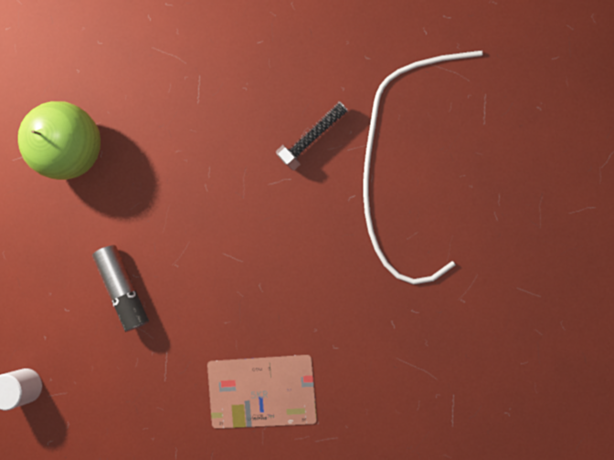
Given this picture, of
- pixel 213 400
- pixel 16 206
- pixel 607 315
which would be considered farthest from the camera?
pixel 16 206

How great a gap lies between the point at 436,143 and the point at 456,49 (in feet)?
0.247

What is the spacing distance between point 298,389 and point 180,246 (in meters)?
0.151

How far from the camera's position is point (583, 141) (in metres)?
0.493

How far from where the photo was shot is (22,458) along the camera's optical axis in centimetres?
55.5

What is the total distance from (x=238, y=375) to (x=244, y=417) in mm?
34

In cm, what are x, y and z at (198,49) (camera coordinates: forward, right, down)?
(54.7, -9.1, -15.2)

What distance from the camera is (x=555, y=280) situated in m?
0.491

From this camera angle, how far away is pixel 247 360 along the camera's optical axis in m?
0.526

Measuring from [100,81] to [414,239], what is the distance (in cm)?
29.9

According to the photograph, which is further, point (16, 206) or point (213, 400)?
point (16, 206)

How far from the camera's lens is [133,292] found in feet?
1.745

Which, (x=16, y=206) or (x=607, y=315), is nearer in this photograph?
(x=607, y=315)

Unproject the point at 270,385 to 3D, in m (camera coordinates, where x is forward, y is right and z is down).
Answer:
(0.522, -0.029, 0.125)

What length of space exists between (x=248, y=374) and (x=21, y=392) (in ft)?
0.606

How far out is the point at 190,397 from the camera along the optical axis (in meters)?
0.533

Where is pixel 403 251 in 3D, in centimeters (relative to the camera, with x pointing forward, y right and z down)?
(51.1, 7.5, 1.7)

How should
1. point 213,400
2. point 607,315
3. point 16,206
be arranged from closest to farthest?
1. point 607,315
2. point 213,400
3. point 16,206

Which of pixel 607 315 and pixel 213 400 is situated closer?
pixel 607 315

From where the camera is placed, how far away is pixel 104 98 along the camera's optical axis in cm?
55.9

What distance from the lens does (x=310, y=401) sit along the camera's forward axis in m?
0.516

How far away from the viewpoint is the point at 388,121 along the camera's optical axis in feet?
1.698

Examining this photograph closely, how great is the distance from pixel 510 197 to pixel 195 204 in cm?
25.1
